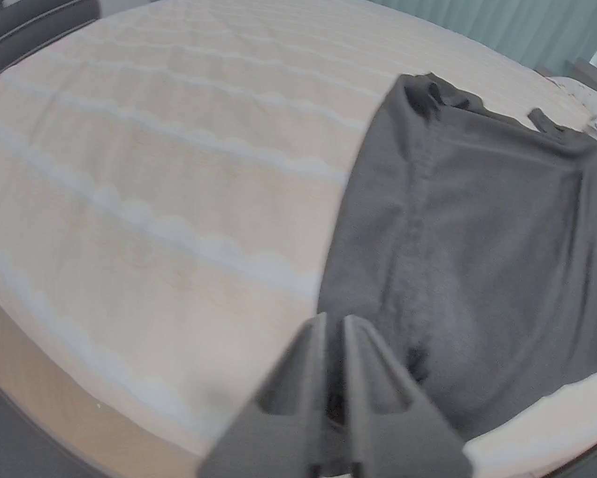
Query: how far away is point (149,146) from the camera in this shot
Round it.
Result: Around 0.16 m.
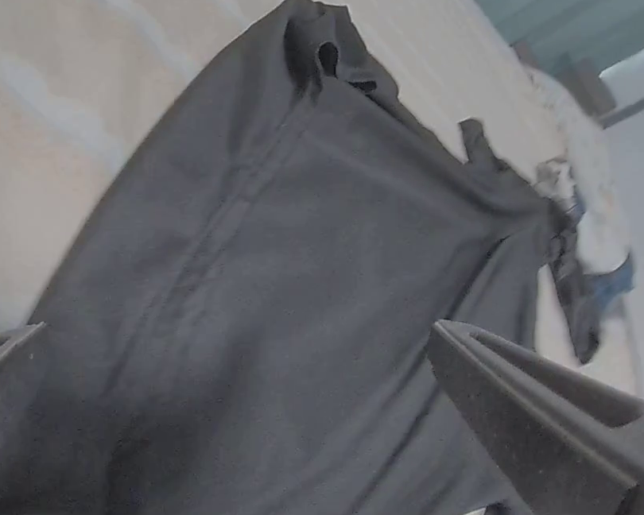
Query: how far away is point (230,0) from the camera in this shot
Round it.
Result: Around 0.23 m.
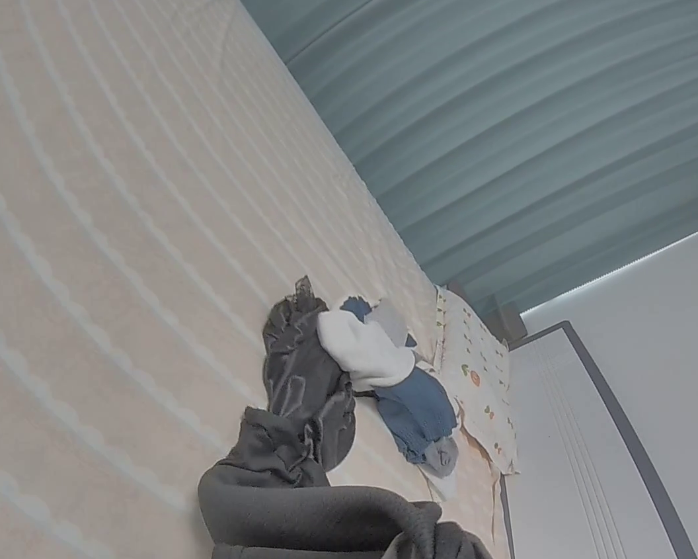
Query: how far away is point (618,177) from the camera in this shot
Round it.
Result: Around 1.33 m.
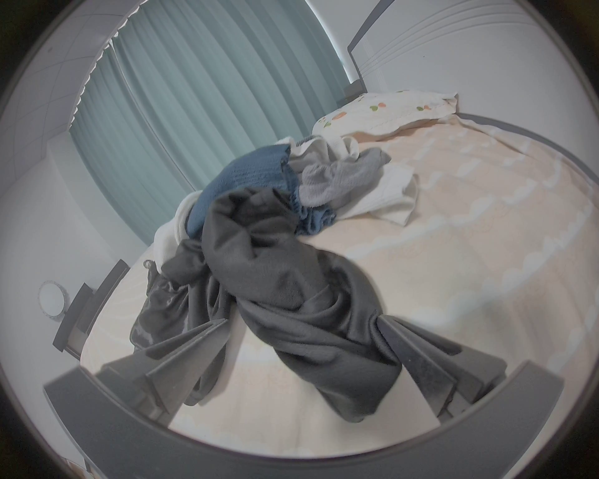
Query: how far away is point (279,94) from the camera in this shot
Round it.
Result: Around 0.98 m.
